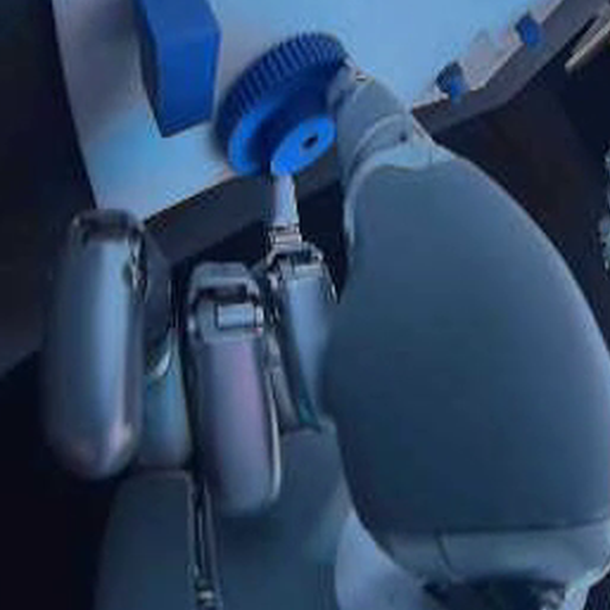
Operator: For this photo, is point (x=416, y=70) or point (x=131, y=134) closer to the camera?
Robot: point (x=131, y=134)
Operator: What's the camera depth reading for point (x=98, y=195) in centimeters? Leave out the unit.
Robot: 10.3
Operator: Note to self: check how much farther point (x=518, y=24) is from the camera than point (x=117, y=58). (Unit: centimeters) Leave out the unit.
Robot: 11.9
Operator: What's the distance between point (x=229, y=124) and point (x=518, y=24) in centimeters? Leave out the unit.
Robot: 25.7
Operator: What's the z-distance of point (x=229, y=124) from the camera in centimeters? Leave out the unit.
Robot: 10.7
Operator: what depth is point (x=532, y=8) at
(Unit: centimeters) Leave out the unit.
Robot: 17.3
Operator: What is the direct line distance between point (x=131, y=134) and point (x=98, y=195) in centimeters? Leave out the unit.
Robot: 2.6
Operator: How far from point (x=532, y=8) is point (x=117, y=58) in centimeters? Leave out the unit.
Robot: 30.3
